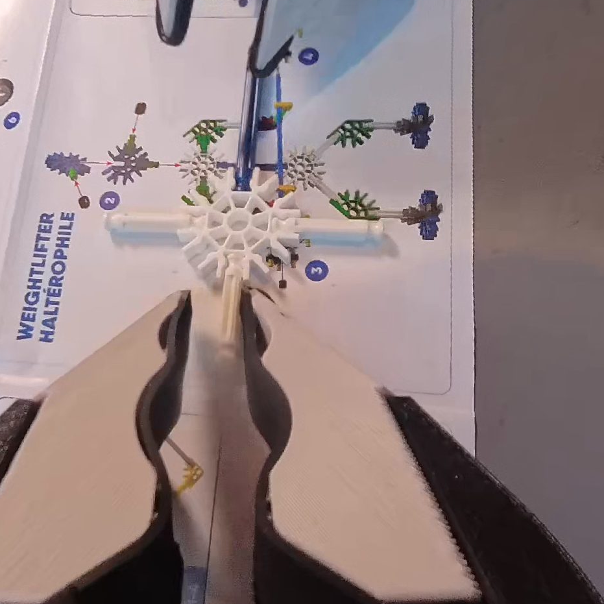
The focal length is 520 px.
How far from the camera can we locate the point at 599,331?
158 mm

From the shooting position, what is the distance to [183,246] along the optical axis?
0.540 ft

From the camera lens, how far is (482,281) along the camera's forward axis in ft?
0.534

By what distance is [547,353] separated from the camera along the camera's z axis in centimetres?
15.6

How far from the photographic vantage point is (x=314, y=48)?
0.623 ft

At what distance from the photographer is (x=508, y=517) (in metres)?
0.077

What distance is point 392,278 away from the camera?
6.40 inches

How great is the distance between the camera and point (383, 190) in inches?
6.79
